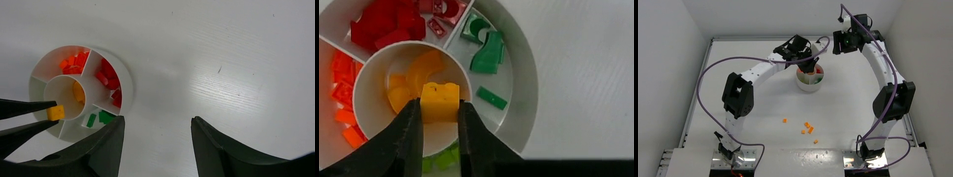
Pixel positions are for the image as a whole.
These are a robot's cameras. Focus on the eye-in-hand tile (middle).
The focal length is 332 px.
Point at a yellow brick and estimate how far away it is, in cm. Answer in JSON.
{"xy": [439, 97], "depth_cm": 13.7}
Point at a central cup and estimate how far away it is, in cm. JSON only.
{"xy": [405, 86], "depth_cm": 20.8}
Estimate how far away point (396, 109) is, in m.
0.211
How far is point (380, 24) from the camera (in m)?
0.229
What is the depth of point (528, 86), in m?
0.216
